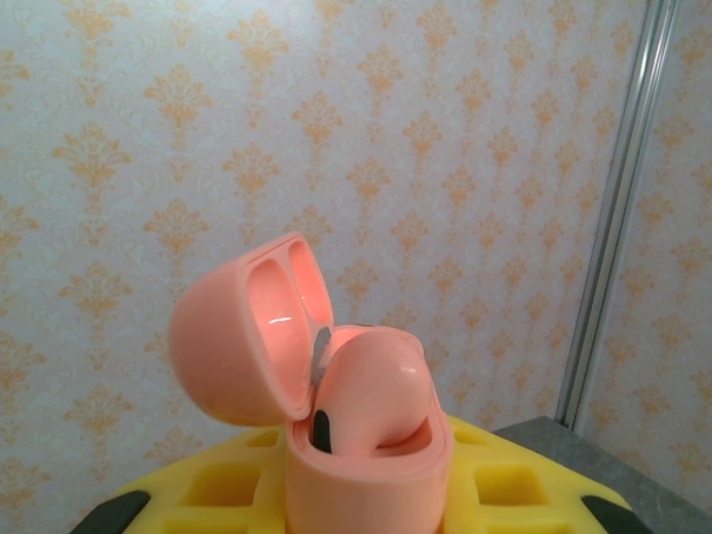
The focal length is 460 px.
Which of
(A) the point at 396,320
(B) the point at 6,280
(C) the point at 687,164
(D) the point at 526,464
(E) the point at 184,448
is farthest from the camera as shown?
(C) the point at 687,164

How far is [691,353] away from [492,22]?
575 mm

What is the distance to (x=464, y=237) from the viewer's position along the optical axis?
25.63 inches

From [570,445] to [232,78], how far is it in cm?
75.3

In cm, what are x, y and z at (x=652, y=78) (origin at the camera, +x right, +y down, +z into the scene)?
(46.9, -29.9, 72.8)

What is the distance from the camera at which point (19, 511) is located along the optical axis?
1.446 feet

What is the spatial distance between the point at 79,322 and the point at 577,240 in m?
0.733

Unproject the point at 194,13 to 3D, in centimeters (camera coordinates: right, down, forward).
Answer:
(-14.6, -22.9, 41.7)

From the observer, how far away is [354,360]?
2.63 inches

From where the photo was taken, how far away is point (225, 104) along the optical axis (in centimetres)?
44.9

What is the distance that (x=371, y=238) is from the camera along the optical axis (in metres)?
0.572

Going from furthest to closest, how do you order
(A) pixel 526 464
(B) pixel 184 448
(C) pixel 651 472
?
1. (C) pixel 651 472
2. (B) pixel 184 448
3. (A) pixel 526 464

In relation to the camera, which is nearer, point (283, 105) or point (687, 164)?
point (283, 105)

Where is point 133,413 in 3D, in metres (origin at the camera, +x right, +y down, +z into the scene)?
(-0.230, 0.152, 0.474)

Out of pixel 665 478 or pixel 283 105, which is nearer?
pixel 283 105

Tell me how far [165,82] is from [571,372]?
0.805 meters

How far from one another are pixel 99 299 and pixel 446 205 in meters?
0.424

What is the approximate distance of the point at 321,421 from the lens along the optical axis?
0.064 m

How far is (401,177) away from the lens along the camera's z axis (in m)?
0.573

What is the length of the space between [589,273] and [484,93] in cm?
40.4

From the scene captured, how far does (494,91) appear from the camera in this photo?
613 millimetres

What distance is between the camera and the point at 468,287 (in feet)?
2.232
